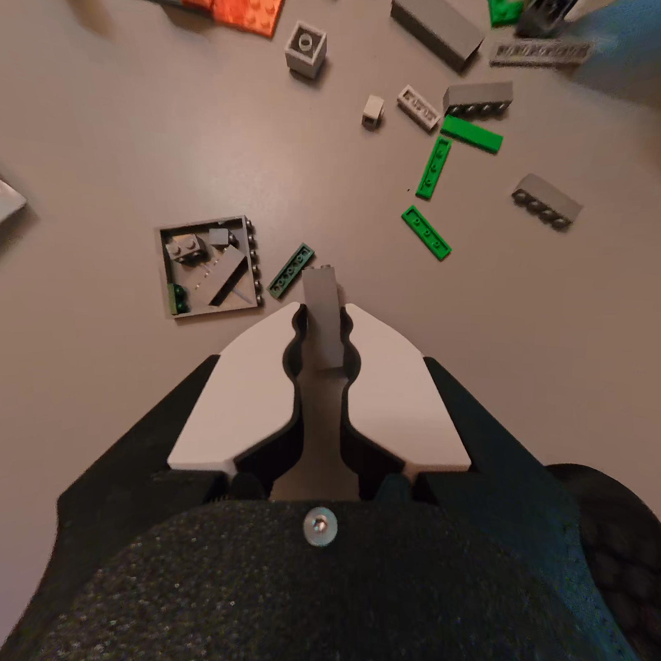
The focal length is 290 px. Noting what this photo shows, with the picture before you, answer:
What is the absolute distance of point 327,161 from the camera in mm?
156

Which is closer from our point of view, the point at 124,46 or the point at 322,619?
the point at 322,619

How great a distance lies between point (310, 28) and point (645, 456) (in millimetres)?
283

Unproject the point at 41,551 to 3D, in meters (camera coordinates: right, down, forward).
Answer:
(-0.160, 0.122, 0.158)

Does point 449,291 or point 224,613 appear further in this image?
point 449,291

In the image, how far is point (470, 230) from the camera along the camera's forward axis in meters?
0.16

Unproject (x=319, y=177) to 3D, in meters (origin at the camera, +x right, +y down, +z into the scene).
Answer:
(-0.006, -0.083, 0.156)

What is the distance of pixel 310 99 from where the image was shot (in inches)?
6.08

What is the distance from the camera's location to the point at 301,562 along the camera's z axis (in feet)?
0.15

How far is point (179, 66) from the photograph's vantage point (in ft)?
0.50

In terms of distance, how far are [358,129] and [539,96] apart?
3.84 inches

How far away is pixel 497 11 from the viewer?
0.15 metres

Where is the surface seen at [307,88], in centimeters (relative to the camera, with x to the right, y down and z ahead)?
(-1.2, -13.1, 15.4)

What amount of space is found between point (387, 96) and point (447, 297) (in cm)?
11.3

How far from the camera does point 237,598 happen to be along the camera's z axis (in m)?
0.04

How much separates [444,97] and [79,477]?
0.930ft

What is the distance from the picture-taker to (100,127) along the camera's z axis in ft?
0.51

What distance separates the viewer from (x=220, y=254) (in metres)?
0.16

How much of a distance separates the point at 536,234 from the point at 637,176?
0.06 m

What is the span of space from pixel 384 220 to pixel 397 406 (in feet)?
0.37

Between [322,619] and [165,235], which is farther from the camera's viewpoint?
[165,235]
